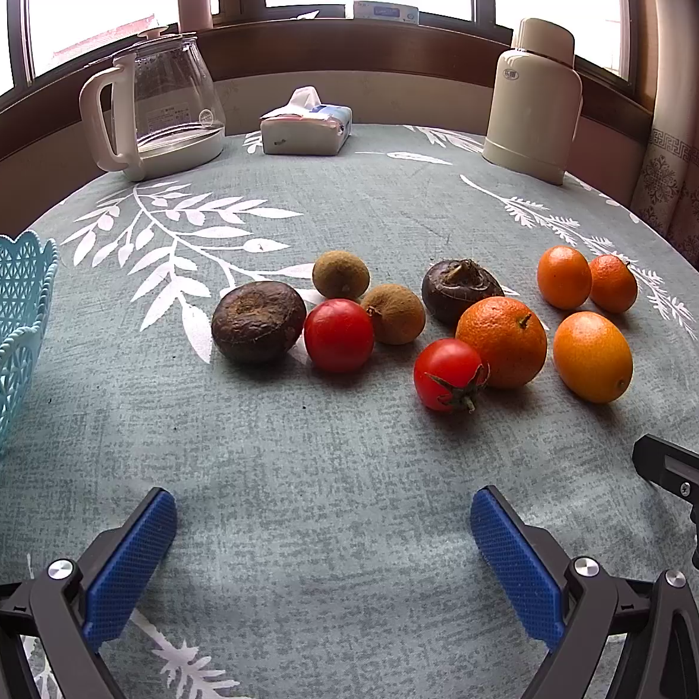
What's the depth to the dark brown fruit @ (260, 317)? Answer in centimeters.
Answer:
It's about 14.2 centimeters away.
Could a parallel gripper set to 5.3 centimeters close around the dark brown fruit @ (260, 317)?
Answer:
yes
